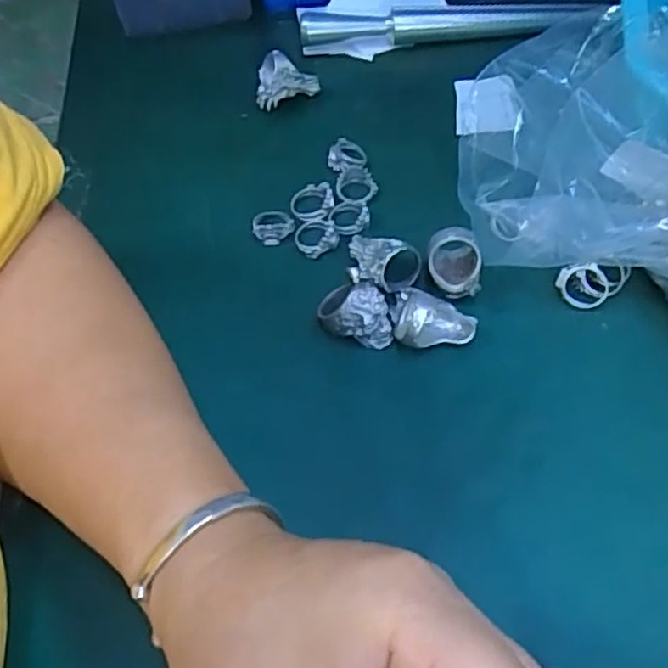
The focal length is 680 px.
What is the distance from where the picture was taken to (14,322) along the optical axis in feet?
0.802

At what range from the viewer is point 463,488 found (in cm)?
27.9

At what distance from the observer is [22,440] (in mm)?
237

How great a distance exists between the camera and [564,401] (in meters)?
0.298

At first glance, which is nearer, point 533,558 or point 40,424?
point 40,424

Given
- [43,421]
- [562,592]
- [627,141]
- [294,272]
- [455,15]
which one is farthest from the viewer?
[455,15]

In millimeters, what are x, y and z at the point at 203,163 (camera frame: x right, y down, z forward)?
(-76, -100, 396)

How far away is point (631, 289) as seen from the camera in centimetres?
32.4

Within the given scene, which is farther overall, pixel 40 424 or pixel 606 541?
pixel 606 541

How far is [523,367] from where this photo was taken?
30.9cm

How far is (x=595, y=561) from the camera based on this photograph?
25.6 centimetres

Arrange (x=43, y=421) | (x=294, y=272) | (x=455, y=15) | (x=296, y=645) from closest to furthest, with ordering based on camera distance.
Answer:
1. (x=296, y=645)
2. (x=43, y=421)
3. (x=294, y=272)
4. (x=455, y=15)

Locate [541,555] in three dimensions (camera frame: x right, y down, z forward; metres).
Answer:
(0.079, 0.085, 0.260)

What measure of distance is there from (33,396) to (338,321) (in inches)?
5.16

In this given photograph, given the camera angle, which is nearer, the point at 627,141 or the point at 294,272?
the point at 627,141

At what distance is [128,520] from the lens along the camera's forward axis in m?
0.209

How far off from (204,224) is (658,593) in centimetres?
27.1

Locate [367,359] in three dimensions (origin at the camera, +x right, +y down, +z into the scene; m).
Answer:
(0.016, 0.012, 0.317)

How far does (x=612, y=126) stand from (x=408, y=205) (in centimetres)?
11.0

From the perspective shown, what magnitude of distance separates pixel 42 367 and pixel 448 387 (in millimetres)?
168

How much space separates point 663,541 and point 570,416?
6.0 centimetres

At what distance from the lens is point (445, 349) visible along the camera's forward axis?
0.316 meters

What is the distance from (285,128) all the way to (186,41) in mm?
127
